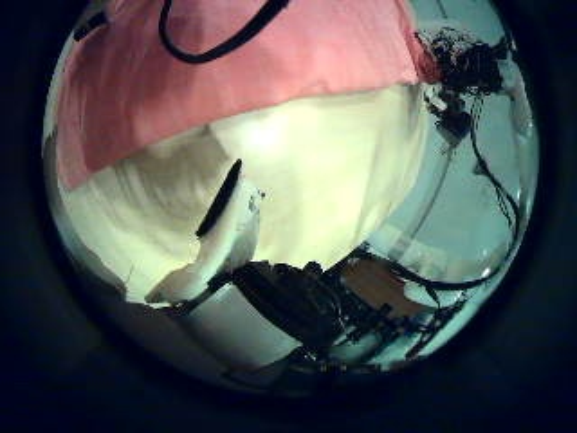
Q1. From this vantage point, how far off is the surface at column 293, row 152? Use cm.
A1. 11.3 cm

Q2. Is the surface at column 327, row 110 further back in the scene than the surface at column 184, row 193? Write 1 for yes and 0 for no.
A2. 1

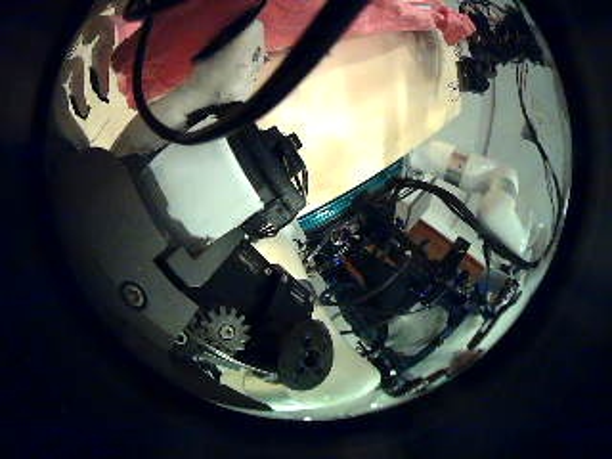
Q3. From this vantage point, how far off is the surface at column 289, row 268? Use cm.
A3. 16.6 cm

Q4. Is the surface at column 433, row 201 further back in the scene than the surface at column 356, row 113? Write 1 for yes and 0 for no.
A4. 1

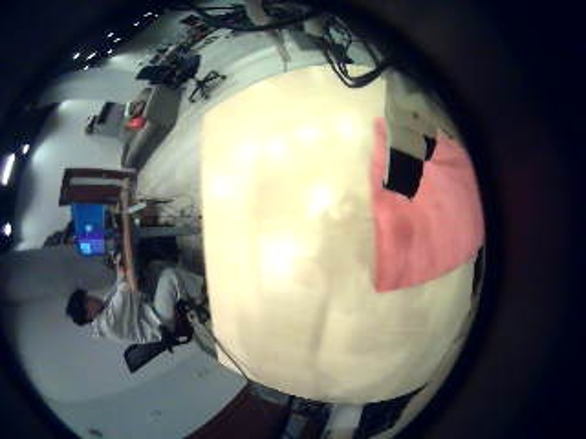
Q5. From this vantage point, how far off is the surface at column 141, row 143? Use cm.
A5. 197.6 cm

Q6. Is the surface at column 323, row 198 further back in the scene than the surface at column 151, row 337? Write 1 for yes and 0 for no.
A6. 0

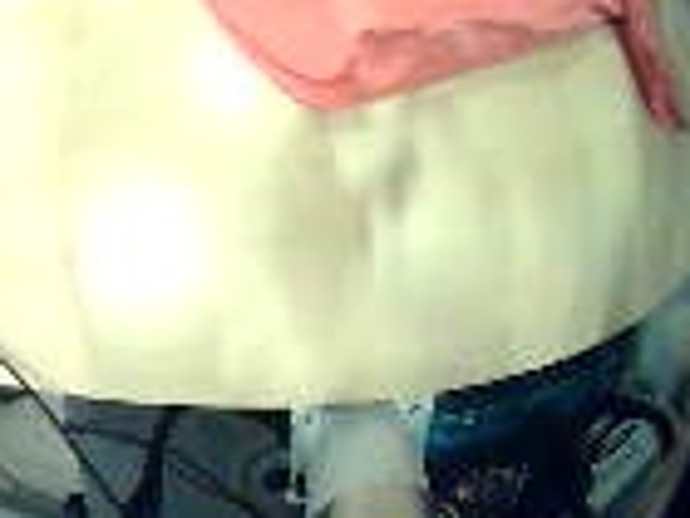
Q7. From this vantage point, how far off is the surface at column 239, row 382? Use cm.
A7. 30.3 cm

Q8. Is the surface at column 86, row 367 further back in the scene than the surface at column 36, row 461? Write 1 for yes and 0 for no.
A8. 0

